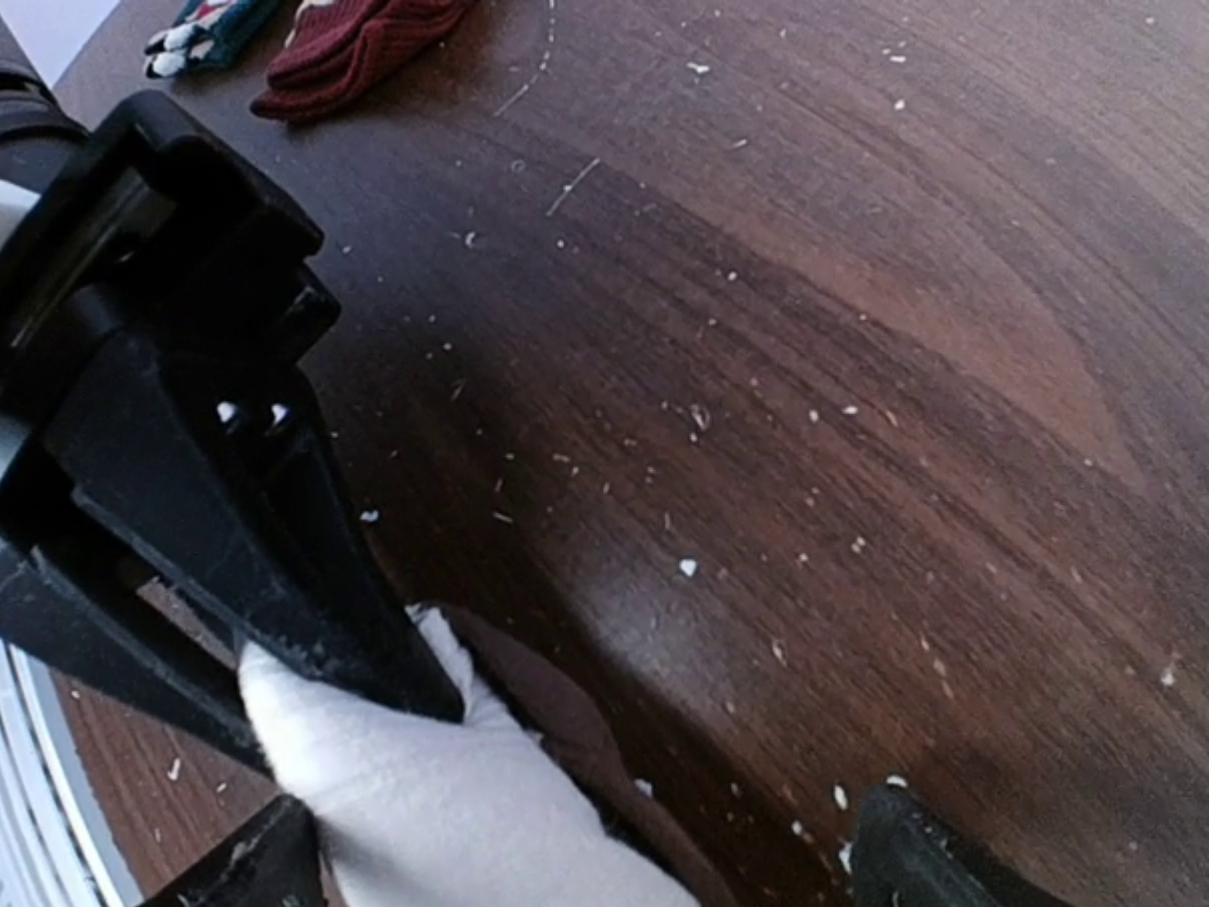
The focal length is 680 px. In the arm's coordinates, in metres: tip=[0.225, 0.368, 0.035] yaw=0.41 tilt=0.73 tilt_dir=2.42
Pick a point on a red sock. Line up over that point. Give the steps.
Red sock: pixel (350, 40)
Where the gripper would land: (589, 839)
Error right in the picture ≈ -0.075 m
Error up in the picture ≈ 0.202 m
Picture right, in the arm's axes = (cos(yaw), sin(yaw)) = (cos(0.41), sin(0.41)) = (0.917, 0.399)
Picture up, in the arm's axes = (-sin(yaw), cos(yaw)) = (-0.399, 0.917)
Move = error right * picture right + error up * picture up = -0.075 * (0.917, 0.399) + 0.202 * (-0.399, 0.917) = (-0.149, 0.155) m
Goal = tip + move = (0.225, 0.368) + (-0.149, 0.155) = (0.076, 0.523) m
Distance to move = sqrt((-0.149)^2 + 0.155^2) = 0.215 m
Lined up before the move (within 0.02 m)? 0.215 >= 0.02, so no
